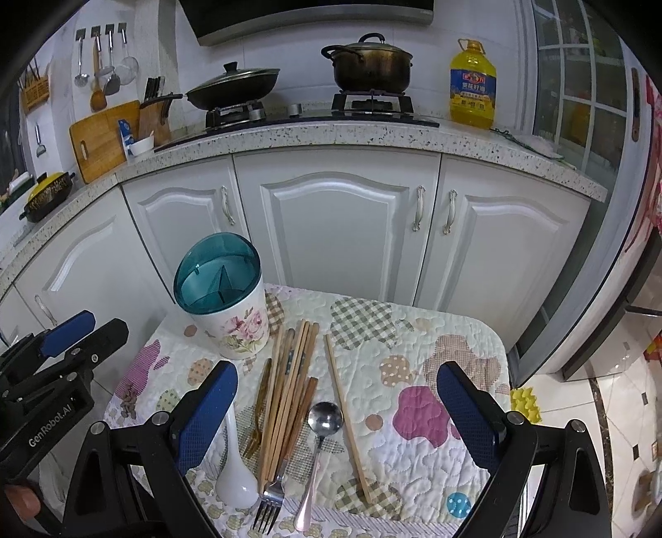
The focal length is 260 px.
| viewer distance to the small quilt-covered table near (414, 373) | 32.0 centimetres |
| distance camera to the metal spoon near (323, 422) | 25.7 centimetres |
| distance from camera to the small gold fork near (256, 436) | 26.2 centimetres |
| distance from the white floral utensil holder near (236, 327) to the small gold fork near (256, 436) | 13.6 centimetres |
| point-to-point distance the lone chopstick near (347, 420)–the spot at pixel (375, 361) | 9.4 centimetres |
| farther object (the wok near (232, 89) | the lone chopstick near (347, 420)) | The wok |
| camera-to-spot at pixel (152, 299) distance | 78.0 centimetres |
